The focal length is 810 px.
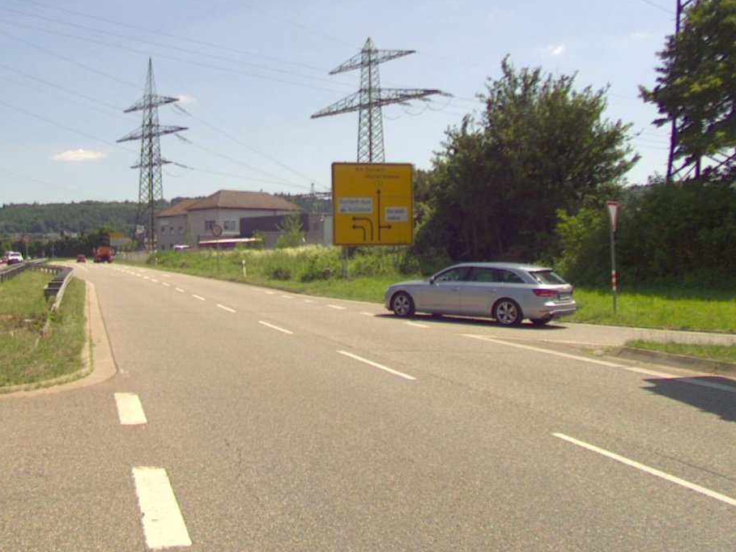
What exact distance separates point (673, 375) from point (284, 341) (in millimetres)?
6037

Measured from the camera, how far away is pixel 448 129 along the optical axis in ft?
129

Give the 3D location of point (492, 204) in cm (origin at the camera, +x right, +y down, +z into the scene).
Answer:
(529, -310, 3707)

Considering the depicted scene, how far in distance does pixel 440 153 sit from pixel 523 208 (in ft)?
19.9

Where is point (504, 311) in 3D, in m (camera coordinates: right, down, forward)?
(3.00, 0.77, 19.44)

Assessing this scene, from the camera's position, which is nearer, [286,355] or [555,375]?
[555,375]

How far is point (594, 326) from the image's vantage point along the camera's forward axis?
66.7ft

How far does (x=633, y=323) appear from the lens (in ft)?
69.2

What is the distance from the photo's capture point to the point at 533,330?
18.4 meters

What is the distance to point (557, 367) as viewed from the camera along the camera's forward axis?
1189 centimetres

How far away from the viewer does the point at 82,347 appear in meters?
11.2

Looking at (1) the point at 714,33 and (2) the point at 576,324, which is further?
(1) the point at 714,33

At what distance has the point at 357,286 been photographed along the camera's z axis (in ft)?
105

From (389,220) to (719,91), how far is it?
12698 mm

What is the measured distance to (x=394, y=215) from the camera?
3477 centimetres

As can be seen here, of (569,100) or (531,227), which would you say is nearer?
(569,100)

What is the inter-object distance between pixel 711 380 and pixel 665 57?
77.3ft

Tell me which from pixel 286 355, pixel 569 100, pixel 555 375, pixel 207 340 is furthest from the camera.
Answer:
pixel 569 100

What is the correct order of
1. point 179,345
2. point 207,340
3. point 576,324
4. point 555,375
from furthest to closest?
point 576,324 > point 207,340 > point 179,345 > point 555,375

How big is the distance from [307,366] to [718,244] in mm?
18593

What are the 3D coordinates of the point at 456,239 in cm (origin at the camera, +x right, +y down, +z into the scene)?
(421, -178, 4159)

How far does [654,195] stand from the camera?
2796 cm

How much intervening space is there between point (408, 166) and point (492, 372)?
24628mm
